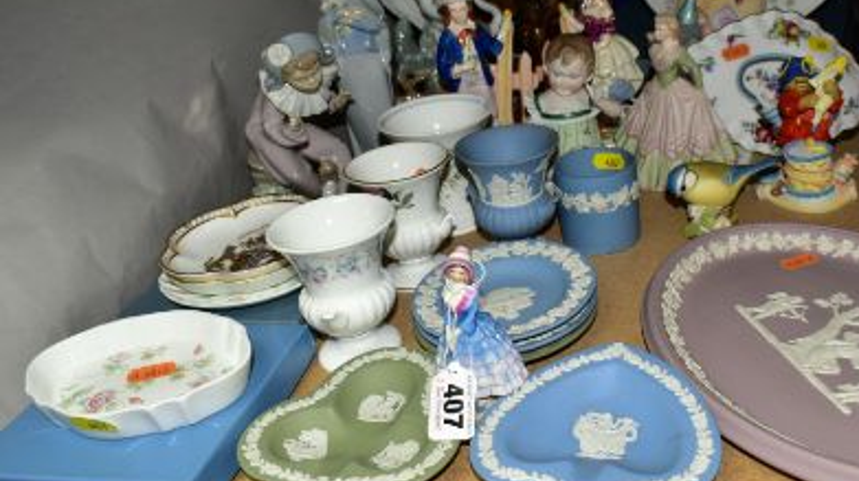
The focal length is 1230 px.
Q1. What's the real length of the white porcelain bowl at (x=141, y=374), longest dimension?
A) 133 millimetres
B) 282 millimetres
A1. A

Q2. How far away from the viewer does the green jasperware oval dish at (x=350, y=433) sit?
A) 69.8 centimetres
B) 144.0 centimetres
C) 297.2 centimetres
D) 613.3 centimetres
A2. A

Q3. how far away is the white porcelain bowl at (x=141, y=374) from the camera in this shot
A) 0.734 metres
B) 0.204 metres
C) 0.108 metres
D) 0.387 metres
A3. A

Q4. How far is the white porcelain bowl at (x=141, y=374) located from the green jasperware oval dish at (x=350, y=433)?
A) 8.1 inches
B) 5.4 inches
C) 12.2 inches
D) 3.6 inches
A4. B

